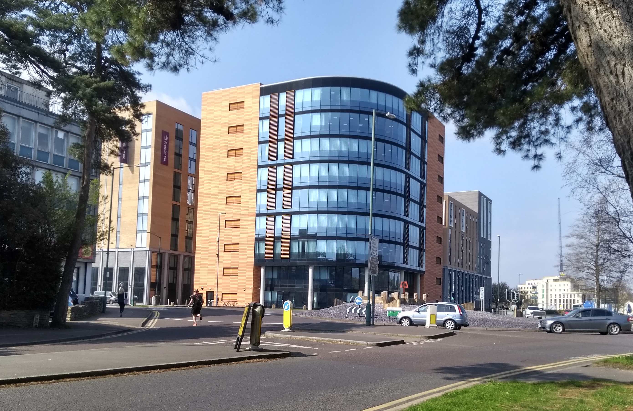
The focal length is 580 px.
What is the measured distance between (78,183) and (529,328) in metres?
30.8

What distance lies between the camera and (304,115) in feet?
219

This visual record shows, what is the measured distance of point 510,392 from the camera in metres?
8.75

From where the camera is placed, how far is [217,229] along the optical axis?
71.3 m

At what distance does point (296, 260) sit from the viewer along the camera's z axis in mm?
65812

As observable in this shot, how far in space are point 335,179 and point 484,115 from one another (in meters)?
53.7

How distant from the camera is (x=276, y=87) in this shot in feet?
228

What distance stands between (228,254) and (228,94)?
787 inches

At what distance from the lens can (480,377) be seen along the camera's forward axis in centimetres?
1153

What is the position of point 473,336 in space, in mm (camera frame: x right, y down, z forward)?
(6554, 5464, 24234)

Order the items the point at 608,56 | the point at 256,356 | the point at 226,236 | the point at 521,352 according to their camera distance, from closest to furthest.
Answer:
1. the point at 608,56
2. the point at 256,356
3. the point at 521,352
4. the point at 226,236

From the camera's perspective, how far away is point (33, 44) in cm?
2070

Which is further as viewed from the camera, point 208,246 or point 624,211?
point 208,246

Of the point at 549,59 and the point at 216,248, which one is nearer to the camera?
the point at 549,59

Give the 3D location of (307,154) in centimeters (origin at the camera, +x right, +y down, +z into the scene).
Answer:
(-107, -581, 6619)

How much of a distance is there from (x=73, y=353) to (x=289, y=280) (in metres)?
54.7

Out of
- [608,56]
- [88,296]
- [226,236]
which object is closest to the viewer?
[608,56]

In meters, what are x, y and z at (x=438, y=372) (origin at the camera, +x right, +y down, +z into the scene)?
(2.53, 3.46, 12.09)

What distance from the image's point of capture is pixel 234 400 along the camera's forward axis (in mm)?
8086

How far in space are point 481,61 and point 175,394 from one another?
8285 mm

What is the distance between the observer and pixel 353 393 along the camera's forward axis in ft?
29.6

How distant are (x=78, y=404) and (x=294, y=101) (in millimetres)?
62120

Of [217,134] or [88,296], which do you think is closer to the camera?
[88,296]
